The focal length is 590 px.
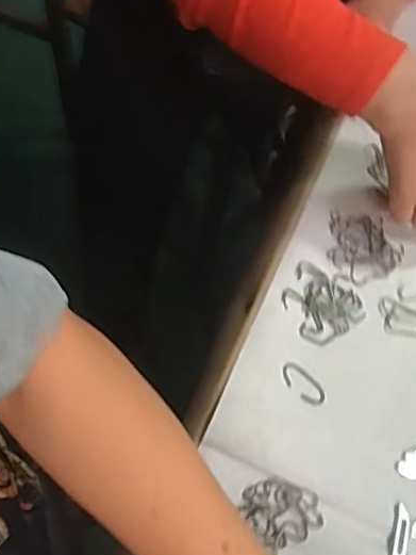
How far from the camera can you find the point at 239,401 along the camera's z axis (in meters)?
0.448

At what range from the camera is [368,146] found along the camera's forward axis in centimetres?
56.1

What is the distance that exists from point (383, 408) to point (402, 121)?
21.4 cm

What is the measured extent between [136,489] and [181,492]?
0.077 ft

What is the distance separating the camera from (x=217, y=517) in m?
0.310

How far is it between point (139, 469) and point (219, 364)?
170 mm

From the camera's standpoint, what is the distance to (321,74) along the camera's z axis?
458mm

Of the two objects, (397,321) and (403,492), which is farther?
(397,321)

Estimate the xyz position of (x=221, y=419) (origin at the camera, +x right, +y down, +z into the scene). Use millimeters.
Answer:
(9, 106, 438)

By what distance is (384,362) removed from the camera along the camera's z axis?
1.578 feet

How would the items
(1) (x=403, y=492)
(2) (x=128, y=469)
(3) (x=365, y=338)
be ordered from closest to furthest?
(2) (x=128, y=469) → (1) (x=403, y=492) → (3) (x=365, y=338)

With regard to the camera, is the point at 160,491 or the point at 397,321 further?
the point at 397,321

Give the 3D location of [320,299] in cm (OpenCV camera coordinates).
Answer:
(9.0, 2.0, 49.2)

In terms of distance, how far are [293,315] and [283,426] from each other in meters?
0.091

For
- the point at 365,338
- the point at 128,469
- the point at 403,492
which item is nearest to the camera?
the point at 128,469

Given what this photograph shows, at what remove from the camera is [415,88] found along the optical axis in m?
0.450

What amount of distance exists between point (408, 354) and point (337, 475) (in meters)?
0.115

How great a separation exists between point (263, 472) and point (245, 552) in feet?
0.404

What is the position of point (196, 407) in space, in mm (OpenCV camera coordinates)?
(-10, 99, 442)

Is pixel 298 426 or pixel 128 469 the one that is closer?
pixel 128 469

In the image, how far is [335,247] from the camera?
516 millimetres

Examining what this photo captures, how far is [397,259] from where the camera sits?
520 mm

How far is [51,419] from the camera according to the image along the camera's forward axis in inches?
11.55
